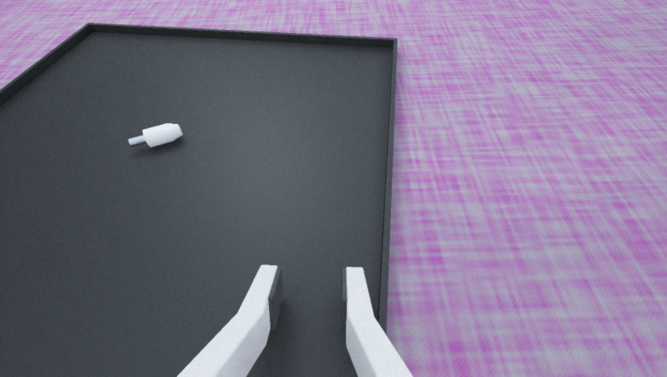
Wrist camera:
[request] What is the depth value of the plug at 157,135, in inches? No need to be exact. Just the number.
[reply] 8
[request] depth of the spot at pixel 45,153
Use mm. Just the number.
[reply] 211
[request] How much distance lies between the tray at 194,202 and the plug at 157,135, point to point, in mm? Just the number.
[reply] 57
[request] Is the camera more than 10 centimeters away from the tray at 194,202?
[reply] yes
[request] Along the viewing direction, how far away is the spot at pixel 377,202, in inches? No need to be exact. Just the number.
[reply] 7
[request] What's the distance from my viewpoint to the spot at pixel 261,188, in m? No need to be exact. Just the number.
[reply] 0.19
